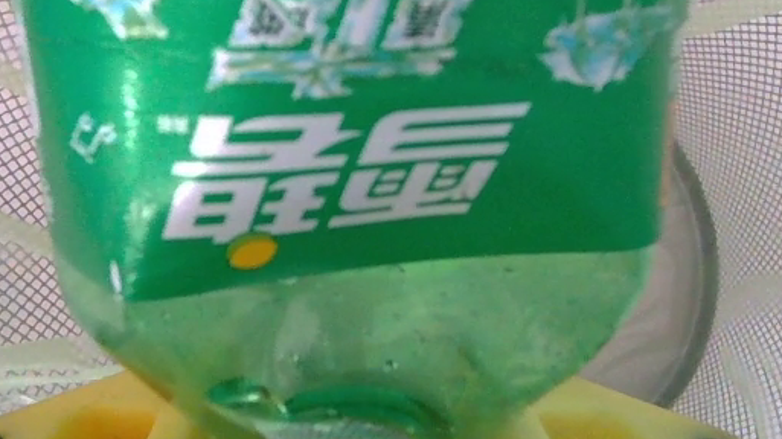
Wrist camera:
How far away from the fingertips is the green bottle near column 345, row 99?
about 0.06 m
